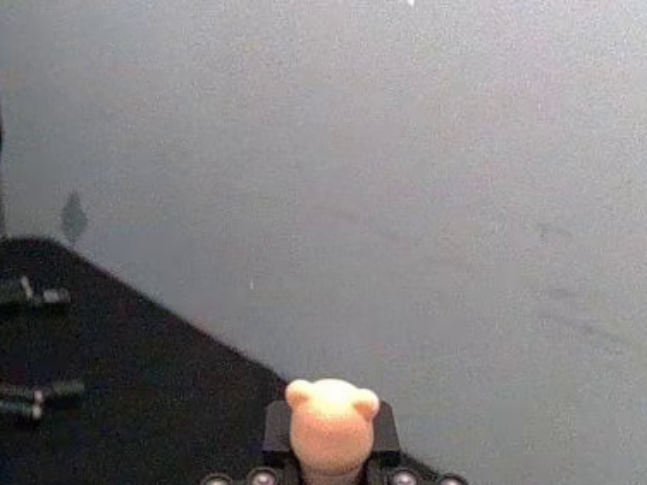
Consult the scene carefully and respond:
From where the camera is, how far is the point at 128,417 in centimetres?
57.8

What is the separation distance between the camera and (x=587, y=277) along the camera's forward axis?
44.7cm

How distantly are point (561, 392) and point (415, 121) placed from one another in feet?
0.71

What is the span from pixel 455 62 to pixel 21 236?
0.76 m

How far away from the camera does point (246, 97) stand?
0.62m

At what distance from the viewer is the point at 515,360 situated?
0.50 m

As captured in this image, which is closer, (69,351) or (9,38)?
(69,351)

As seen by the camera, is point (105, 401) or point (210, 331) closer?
point (105, 401)

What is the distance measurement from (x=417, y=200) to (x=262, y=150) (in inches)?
6.70

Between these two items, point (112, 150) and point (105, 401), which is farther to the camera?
point (112, 150)

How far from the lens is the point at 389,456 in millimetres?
144

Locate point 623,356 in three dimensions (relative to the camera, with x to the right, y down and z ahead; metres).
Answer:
(0.192, 0.073, 0.444)

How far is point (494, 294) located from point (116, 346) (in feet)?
1.27

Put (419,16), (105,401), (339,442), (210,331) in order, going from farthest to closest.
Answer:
1. (210,331)
2. (105,401)
3. (419,16)
4. (339,442)

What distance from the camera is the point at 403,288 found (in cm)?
54.7

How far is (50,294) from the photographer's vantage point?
0.45 m

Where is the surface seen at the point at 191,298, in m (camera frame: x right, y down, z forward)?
(-0.144, 0.061, 0.738)

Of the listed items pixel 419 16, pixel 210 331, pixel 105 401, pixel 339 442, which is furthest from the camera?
pixel 210 331

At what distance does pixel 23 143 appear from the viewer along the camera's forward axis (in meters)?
0.93

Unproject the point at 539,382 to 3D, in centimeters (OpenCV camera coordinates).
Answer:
(15.2, 9.8, 48.7)

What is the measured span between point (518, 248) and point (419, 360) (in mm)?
133

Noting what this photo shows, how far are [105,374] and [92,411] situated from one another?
0.06 metres

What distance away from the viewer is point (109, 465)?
0.52 metres
